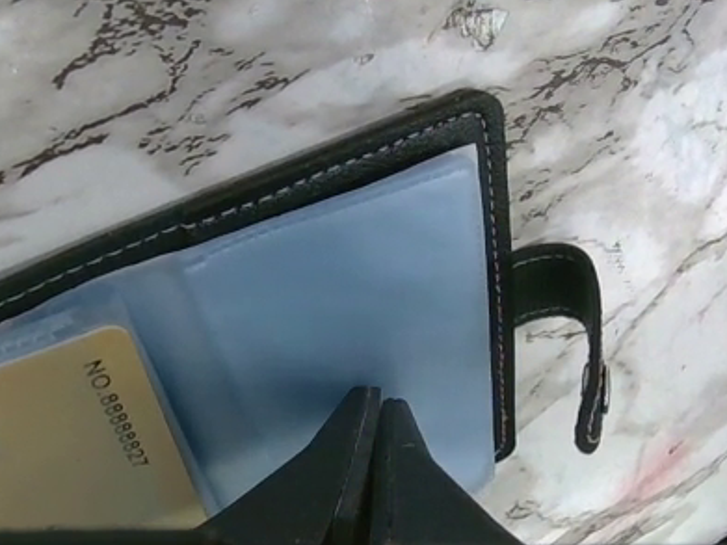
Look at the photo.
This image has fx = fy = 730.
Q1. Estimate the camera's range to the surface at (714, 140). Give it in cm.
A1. Estimated at 16.9 centimetres.

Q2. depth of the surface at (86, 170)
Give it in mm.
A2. 106 millimetres from the camera.

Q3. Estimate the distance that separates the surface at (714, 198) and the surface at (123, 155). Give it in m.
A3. Roughly 0.143 metres.

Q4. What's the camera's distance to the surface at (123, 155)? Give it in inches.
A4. Approximately 4.2 inches.

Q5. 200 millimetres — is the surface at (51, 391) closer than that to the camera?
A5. Yes.

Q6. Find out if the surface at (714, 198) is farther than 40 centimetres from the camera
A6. No.

